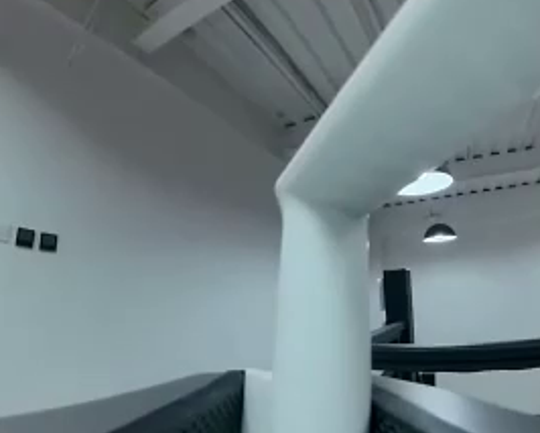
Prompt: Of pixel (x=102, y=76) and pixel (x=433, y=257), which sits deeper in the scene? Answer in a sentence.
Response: Pixel (x=433, y=257) is the more distant one.

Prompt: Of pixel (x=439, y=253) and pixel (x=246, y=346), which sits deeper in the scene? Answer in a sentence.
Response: Pixel (x=439, y=253) is the more distant one.

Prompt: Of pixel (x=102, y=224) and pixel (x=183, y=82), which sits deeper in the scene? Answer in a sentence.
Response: Pixel (x=183, y=82) is the more distant one.

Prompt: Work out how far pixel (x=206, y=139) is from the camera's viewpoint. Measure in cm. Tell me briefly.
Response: Maybe 242 centimeters.

